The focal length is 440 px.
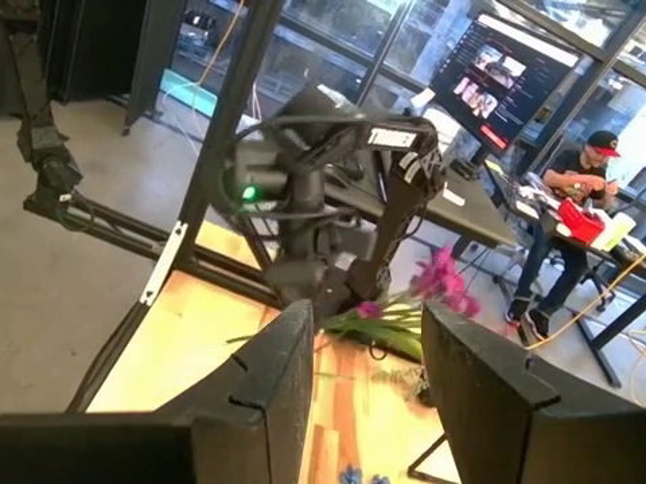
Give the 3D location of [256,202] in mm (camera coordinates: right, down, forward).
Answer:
(-67, -40, 447)

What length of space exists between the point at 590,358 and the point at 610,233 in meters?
1.11

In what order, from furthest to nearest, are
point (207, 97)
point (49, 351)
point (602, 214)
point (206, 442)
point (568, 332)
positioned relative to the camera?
1. point (207, 97)
2. point (568, 332)
3. point (602, 214)
4. point (49, 351)
5. point (206, 442)

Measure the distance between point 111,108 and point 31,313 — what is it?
182.8cm

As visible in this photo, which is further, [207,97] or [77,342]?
[207,97]

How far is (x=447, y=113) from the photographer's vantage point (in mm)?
1447

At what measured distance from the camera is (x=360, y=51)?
341.7 cm

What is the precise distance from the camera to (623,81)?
329.4 centimetres

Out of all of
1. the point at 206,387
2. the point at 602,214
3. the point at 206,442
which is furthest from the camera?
the point at 602,214

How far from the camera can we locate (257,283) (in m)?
0.89

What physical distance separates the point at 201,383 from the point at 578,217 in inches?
107.41

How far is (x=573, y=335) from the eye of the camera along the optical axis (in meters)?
3.18

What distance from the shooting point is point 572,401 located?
58mm

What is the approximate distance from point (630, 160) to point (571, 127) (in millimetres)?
587

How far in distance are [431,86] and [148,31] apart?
5.747 feet

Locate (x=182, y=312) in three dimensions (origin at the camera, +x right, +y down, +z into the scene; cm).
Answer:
(-24.4, 12.3, 76.4)

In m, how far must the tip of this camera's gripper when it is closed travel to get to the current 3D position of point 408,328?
0.82

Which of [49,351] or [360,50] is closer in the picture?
[49,351]

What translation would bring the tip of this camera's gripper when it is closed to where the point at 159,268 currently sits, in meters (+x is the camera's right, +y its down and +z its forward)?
(-0.296, 0.027, 0.654)

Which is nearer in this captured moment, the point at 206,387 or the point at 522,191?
the point at 206,387

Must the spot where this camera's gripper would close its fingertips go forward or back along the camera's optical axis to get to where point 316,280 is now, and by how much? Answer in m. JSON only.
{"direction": "forward", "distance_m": 0.323}

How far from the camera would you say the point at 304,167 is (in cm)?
44.5

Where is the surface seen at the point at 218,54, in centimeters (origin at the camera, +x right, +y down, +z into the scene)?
(-80.8, -145.7, 339.8)

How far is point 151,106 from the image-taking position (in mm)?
3064

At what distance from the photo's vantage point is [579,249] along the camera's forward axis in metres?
2.62

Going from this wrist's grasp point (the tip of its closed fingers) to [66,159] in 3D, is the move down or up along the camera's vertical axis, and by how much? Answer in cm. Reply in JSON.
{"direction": "up", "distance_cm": 16.1}

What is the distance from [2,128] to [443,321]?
2.85 meters
